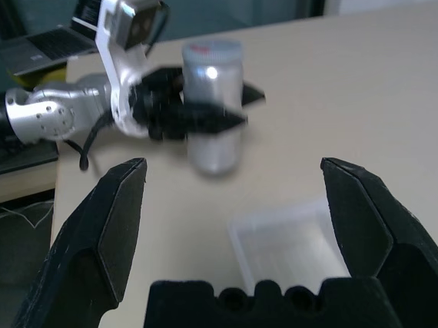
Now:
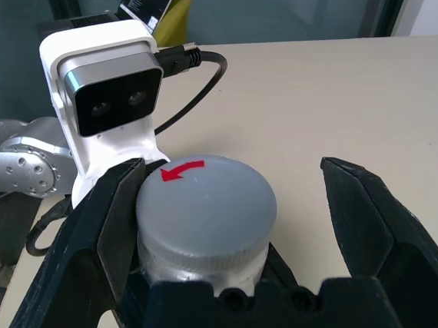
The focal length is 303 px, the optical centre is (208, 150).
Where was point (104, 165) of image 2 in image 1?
[126, 93]
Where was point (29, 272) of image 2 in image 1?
[59, 219]
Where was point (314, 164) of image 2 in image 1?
[274, 113]
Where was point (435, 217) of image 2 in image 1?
[369, 131]
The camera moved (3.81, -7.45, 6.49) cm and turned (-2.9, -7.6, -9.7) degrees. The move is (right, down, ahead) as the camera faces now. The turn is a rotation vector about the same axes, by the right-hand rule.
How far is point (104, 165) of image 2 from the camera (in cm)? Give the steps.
Same point in image 1: (126, 93)
Lens distortion: small
Without the rotation = (126, 93) rotated by (2.9, 7.6, 9.7) degrees = (179, 69)
Parallax in y = 69 - 165 = -96 px
Pixels from centre = 69 - 150 = -81 px
Depth = (focal length · move down - pixels from centre · move ahead) / parallax = (303 · (-7.45) - (-81) · 6.49) / (-96) = (-2257.35 - (-525.69)) / (-96) = -1731.66 / (-96) = 18.0 cm
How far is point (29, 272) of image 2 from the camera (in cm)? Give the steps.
Same point in image 1: (59, 219)
Lens distortion: small
Without the rotation = (59, 219) rotated by (2.9, 7.6, 9.7) degrees = (99, 179)
Parallax in y = 179 - 272 = -93 px
Pixels from centre = 179 - 150 = 29 px
Depth = (focal length · move down - pixels from centre · move ahead) / parallax = (303 · (-7.45) - 29 · 6.49) / (-93) = (-2257.35 - 188.21) / (-93) = -2445.56 / (-93) = 26.3 cm
